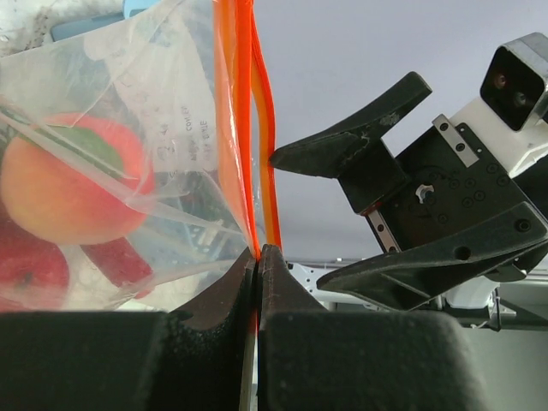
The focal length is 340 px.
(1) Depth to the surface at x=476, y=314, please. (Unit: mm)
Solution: About 546 millimetres.
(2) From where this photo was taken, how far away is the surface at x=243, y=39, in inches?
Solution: About 3.8 inches.
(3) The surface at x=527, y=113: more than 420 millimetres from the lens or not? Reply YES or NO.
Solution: NO.
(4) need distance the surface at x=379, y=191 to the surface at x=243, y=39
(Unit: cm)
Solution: About 18.8 centimetres.
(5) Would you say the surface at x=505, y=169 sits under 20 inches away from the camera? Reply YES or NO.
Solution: YES.
